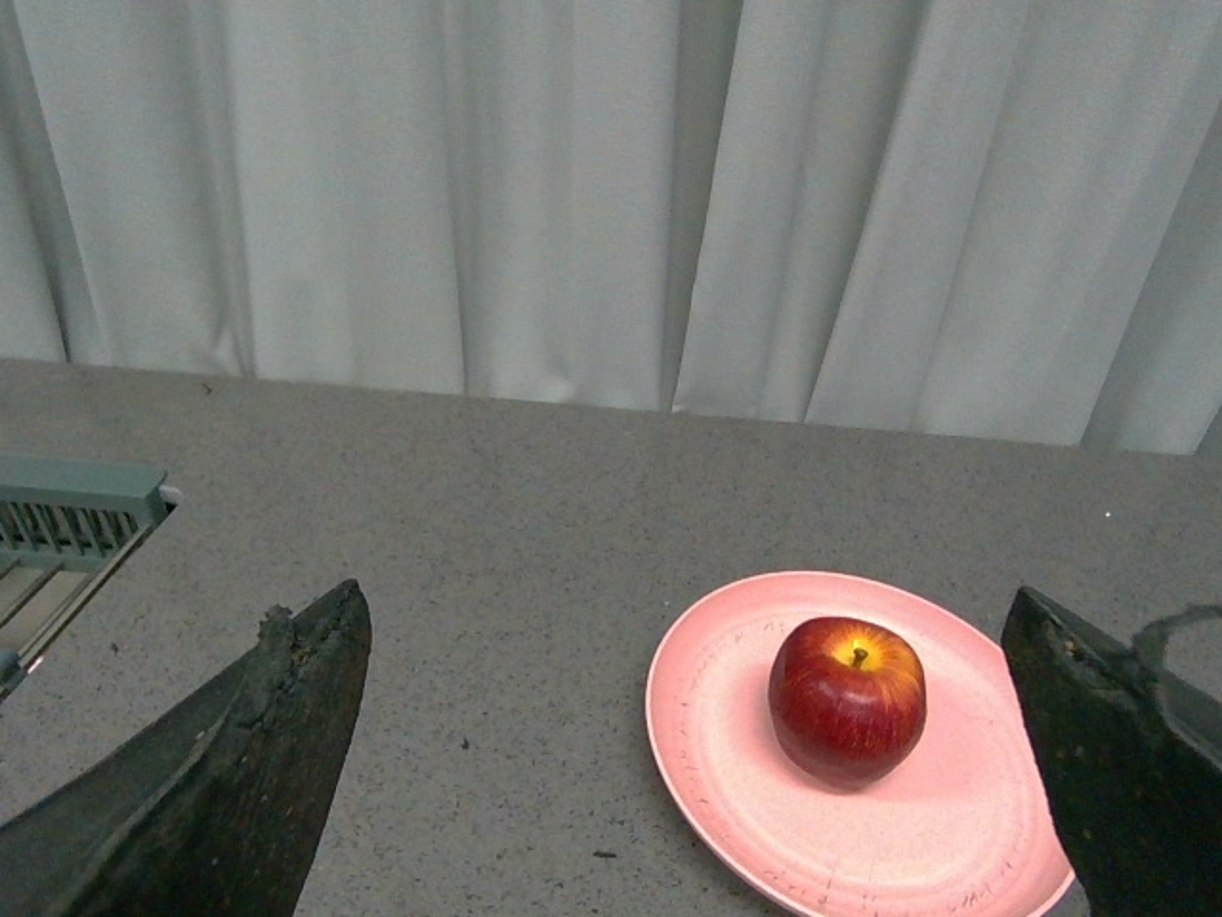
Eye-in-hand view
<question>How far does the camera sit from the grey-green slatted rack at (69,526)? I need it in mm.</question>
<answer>603 mm, roughly.</answer>
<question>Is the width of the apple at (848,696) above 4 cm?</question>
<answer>yes</answer>
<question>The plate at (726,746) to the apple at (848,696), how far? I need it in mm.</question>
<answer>My estimate is 81 mm.</answer>
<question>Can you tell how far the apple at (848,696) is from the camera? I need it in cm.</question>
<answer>That's 35.8 cm.</answer>
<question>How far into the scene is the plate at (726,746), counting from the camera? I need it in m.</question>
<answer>Looks like 0.407 m.</answer>
